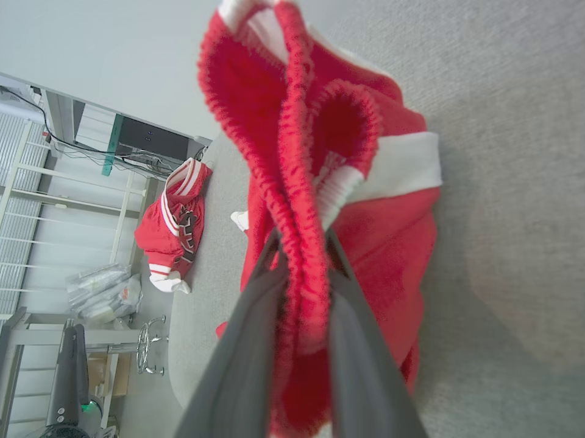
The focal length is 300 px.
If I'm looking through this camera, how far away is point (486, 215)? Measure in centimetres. 13.3 cm
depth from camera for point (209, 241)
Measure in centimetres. 44.2 cm
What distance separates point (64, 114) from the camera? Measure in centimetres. 140.3 cm
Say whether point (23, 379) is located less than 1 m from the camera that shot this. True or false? False
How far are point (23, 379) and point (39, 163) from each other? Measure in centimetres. 172.3 cm
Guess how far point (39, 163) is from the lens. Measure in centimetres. 255.1 cm
